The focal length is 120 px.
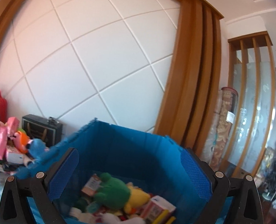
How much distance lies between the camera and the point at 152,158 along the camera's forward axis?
0.624m

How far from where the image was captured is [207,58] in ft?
2.597

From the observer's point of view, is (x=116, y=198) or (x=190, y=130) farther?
(x=190, y=130)

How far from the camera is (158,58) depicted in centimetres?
82.9

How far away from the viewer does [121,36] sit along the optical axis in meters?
0.728

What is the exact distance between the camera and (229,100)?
0.913m

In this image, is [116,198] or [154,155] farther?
[154,155]

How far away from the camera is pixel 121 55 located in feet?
2.459

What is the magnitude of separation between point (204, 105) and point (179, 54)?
41.0 cm

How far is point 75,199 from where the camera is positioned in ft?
0.957

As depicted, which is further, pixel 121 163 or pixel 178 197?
pixel 121 163

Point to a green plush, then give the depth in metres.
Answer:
[112,192], 0.320 metres

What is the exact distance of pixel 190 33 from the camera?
769mm

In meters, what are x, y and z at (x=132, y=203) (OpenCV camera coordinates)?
(-0.012, 0.306, 0.330)

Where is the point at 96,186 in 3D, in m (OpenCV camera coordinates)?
(-0.153, 0.291, 0.394)

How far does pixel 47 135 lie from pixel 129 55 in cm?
72.0

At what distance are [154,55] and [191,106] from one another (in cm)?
44.2

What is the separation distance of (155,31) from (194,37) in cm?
31.3
